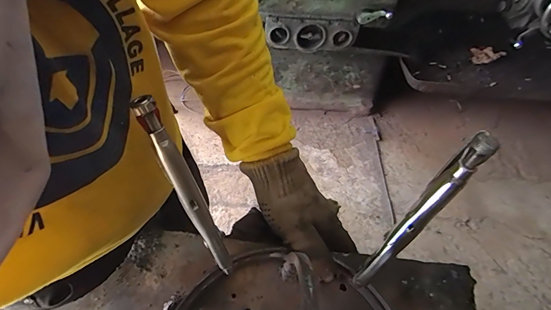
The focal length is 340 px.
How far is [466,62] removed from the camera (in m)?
1.728

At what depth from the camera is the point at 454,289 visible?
0.346 m

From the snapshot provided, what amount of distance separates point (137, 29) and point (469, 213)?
1.514m

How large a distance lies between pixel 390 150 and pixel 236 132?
4.404 ft

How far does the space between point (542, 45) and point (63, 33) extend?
2.332 metres

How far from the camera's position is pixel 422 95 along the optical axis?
1576 millimetres

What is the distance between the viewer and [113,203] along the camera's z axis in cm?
27.0

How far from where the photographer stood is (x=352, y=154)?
1519 mm

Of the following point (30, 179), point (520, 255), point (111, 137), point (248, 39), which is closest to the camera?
point (30, 179)

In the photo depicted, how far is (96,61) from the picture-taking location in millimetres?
220

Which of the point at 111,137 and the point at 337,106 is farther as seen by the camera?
the point at 337,106

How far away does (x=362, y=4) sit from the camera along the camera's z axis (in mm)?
1191

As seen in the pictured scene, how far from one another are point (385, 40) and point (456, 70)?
1.510 ft

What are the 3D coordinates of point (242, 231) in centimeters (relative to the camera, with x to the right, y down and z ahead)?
(-3.5, 8.2, 35.6)

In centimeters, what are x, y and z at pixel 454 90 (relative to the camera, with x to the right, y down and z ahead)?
(77.6, -28.1, 151.0)

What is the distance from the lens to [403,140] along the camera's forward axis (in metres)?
1.607

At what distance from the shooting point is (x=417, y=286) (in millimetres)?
346

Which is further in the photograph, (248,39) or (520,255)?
(520,255)

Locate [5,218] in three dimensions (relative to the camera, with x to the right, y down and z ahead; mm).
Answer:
(-127, 30, 151)

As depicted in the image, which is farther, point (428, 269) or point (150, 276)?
point (428, 269)

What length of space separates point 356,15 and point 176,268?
1.144m

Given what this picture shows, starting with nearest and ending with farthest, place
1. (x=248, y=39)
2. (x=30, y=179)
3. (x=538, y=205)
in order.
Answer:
1. (x=30, y=179)
2. (x=248, y=39)
3. (x=538, y=205)

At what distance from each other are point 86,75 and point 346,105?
152.2 cm
